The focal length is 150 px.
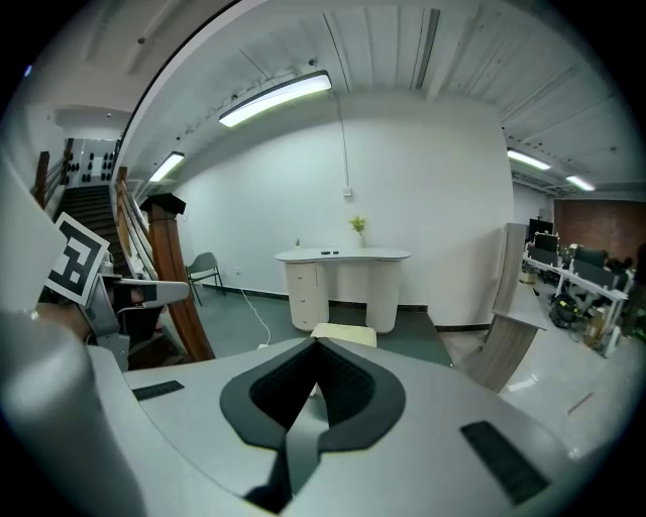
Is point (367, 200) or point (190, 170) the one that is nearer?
point (367, 200)

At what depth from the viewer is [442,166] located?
1.118 metres

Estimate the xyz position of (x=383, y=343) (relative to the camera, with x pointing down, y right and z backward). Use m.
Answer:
(0.703, 0.522, -1.159)

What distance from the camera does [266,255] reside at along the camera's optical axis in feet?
6.434

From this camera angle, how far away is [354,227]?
1453 mm

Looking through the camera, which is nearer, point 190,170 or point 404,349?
point 404,349

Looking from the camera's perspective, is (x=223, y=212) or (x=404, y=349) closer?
(x=404, y=349)

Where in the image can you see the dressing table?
[343,259]

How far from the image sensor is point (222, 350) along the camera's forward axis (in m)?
1.127

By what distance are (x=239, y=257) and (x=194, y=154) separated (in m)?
2.166

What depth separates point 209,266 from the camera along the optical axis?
1.965 meters

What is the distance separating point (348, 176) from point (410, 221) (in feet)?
2.525

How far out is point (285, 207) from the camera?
1.720 meters

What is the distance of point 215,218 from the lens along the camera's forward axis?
2.116 meters

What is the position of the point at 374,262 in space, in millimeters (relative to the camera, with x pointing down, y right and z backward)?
(6, 420, -1167)

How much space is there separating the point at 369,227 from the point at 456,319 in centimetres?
153.3

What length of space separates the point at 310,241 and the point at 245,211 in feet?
3.372

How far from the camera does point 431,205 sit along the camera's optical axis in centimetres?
125.5
